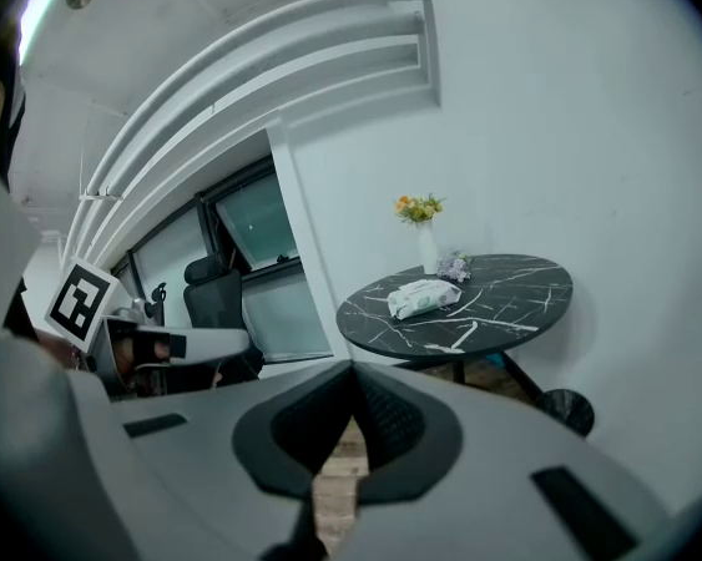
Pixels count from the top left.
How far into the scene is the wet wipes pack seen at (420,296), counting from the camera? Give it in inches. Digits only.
18.5
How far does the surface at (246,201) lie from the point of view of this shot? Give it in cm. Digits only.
146.3
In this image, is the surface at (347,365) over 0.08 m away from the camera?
Yep
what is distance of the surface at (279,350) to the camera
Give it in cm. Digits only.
170.5
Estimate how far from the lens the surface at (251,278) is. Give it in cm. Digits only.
146.2
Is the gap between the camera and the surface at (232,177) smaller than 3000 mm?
Yep
